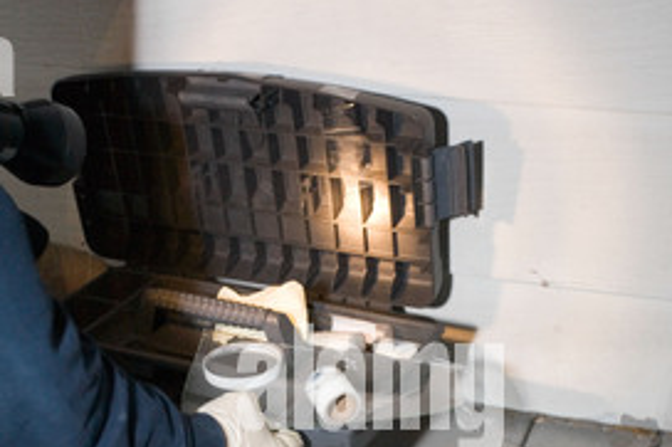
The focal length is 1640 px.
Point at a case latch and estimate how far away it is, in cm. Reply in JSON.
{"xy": [458, 179], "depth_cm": 202.7}
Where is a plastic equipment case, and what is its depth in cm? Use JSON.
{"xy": [268, 230], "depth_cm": 216.3}
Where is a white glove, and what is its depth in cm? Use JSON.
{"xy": [250, 445], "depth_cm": 181.2}
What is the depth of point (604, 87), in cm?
193.6
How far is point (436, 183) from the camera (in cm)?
203.1
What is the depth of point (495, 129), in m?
2.02
